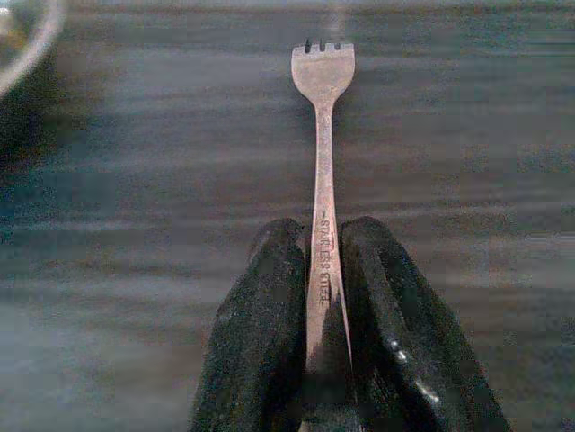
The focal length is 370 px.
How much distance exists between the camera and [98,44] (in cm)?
14.3

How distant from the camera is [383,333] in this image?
60mm

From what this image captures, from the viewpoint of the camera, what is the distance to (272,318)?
2.49 inches

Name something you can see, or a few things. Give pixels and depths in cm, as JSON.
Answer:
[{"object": "metal fork", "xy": [322, 135], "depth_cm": 11.6}]

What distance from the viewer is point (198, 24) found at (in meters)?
0.15

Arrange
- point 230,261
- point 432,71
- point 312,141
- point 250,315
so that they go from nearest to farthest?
point 250,315 < point 230,261 < point 312,141 < point 432,71

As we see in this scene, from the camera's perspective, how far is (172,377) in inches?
2.75

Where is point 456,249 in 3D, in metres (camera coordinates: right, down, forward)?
(0.044, 0.010, 0.093)

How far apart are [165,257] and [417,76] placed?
11.2 centimetres

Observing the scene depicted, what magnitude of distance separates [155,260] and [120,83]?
0.08 meters

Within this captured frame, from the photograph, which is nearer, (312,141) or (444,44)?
(312,141)

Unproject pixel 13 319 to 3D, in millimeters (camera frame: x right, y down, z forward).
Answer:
(-65, 26, 84)

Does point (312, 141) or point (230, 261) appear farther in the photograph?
point (312, 141)

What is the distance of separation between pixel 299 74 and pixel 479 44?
0.267ft

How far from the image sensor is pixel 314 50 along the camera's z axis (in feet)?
0.46

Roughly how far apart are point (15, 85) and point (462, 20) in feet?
0.58

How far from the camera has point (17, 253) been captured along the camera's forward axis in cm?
9.4

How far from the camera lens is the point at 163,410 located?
67 mm
